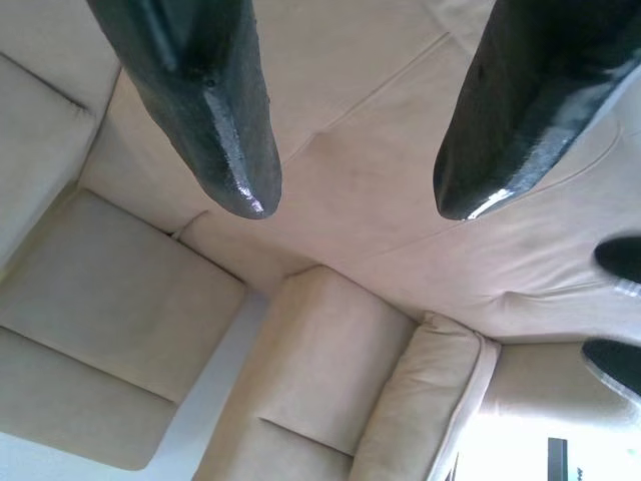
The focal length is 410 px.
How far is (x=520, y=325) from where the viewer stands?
2.912 feet

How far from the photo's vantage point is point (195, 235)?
1.097 m

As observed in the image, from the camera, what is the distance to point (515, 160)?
6.8cm

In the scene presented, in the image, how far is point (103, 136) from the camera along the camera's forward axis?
0.894 metres

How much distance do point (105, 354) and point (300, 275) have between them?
0.487m

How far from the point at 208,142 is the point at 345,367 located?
922 millimetres

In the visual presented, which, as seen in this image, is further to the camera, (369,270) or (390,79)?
(369,270)

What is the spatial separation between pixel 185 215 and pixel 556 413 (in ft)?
3.269

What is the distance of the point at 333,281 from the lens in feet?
3.326

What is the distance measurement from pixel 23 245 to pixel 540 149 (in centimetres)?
115.8

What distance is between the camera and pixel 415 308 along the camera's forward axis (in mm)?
1003

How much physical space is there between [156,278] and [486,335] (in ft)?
2.660

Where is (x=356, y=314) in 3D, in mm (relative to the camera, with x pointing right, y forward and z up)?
(86, 991, -191)

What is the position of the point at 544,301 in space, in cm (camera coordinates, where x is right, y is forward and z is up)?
(46.1, 83.3, -13.5)

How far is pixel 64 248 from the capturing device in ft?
3.270

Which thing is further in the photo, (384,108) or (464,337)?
(464,337)

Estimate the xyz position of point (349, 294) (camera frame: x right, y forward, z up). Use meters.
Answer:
(0.071, 1.008, -0.145)

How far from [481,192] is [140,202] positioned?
1.129 m

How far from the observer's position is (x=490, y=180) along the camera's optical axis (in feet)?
0.249

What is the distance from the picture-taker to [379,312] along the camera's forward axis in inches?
41.02

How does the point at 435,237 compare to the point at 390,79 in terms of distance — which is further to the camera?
the point at 435,237
